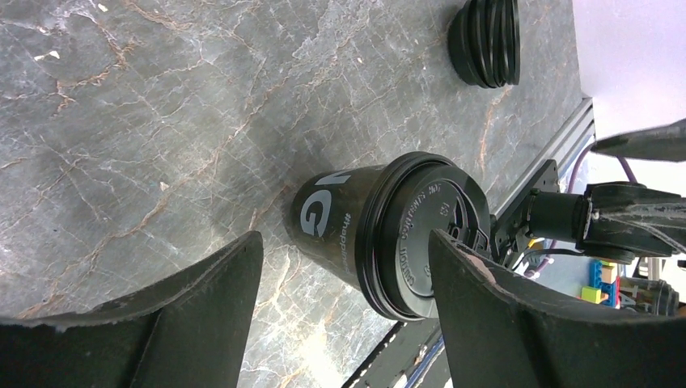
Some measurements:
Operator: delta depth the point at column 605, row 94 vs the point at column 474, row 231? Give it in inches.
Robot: approx. 16.5 inches
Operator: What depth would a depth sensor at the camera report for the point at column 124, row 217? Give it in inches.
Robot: approx. 7.1 inches
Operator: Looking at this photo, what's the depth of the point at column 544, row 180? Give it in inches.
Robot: approx. 19.8 inches
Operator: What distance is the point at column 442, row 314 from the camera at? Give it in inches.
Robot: approx. 4.9 inches
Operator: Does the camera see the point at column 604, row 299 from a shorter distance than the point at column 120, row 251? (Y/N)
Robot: N
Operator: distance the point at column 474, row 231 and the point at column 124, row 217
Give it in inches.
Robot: approx. 7.3 inches
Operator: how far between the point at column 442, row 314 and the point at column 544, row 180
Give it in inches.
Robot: approx. 18.0 inches
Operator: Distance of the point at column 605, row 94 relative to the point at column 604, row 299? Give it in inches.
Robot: approx. 16.1 inches
